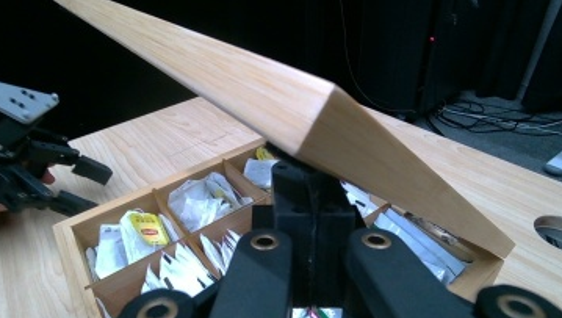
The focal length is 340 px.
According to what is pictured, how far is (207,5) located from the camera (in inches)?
43.33

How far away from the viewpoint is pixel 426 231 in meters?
0.240

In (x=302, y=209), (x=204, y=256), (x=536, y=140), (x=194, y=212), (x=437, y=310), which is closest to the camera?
(x=437, y=310)

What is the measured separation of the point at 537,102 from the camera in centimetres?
202.4

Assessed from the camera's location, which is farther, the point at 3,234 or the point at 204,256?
the point at 3,234

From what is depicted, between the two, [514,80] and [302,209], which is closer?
[302,209]

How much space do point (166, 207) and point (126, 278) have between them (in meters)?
0.069

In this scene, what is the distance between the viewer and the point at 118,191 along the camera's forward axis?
409 mm

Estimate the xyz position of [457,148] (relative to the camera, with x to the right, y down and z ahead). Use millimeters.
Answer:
(235, -15, 457)

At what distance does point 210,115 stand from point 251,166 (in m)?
0.269

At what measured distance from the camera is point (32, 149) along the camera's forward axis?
1.138 feet

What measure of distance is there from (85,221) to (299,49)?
4.598ft

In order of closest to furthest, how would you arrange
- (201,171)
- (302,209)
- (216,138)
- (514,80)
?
(302,209), (201,171), (216,138), (514,80)

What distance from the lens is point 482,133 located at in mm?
1839

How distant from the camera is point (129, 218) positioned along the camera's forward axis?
264mm

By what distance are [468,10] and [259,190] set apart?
6.480 ft

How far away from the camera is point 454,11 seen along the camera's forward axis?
1689 millimetres

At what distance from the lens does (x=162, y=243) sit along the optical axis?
0.858ft

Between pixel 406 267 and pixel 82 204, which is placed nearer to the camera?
pixel 406 267

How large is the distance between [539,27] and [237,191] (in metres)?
2.371

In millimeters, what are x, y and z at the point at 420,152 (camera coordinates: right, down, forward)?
(183, -8, 453)

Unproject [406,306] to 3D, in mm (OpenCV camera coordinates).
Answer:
(19, 23, 53)

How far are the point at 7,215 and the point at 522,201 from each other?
575 millimetres
